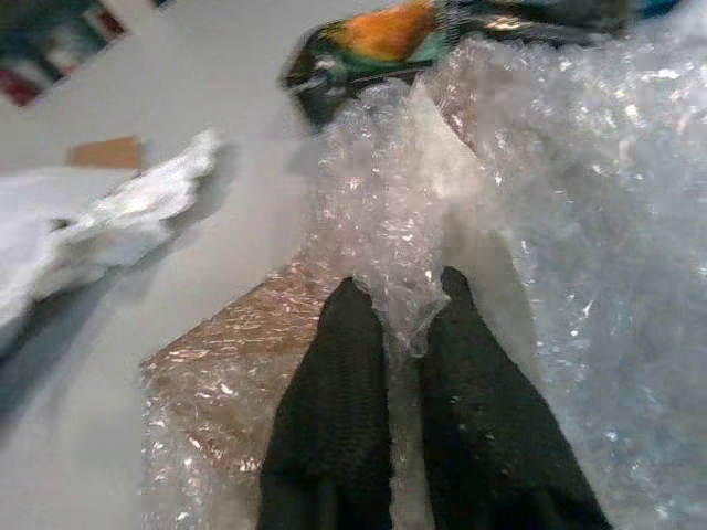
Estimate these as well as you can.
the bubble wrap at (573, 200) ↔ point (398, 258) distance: 4.0cm
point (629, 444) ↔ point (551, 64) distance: 8.9cm
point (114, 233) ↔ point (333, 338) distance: 15.6cm
